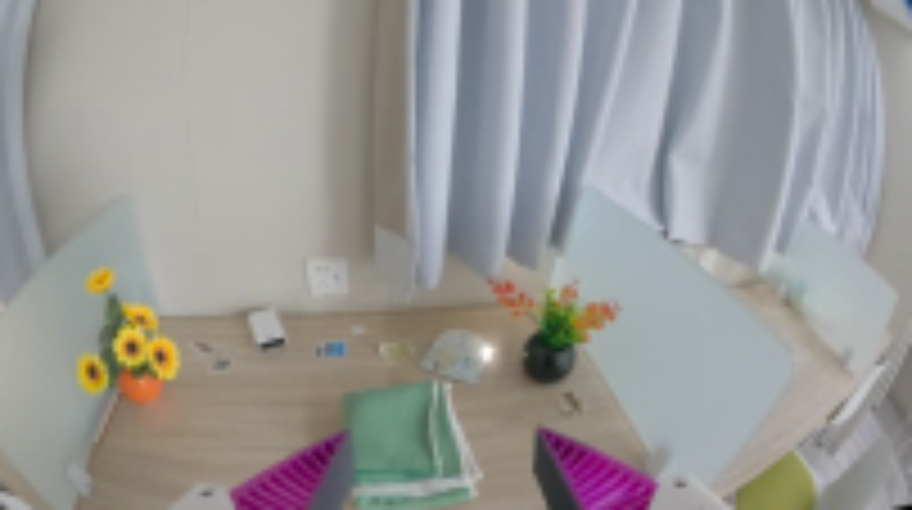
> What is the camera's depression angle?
27°.
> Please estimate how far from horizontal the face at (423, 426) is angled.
3°.
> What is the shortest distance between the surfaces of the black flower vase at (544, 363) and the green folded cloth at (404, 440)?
0.184 metres.
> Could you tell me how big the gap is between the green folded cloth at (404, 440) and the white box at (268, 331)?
0.227 metres.
